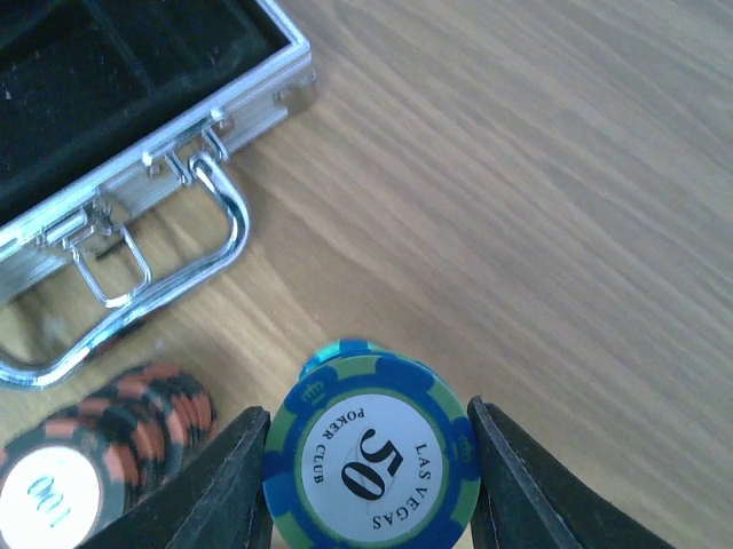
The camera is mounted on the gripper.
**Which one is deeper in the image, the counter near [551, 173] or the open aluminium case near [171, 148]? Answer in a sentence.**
Between the open aluminium case near [171, 148] and the counter near [551, 173], the one lying at greater depth is the counter.

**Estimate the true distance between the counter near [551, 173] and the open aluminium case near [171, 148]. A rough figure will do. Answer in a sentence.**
The vector from the counter near [551, 173] to the open aluminium case near [171, 148] has a length of 144 millimetres.

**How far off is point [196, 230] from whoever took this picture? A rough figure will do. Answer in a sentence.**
The estimated depth of point [196, 230] from the camera is 175 millimetres.

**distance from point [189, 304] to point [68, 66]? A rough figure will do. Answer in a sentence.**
Taking depth into account, point [189, 304] and point [68, 66] are 115 millimetres apart.

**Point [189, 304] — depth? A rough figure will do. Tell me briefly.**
Point [189, 304] sits 168 millimetres from the camera.

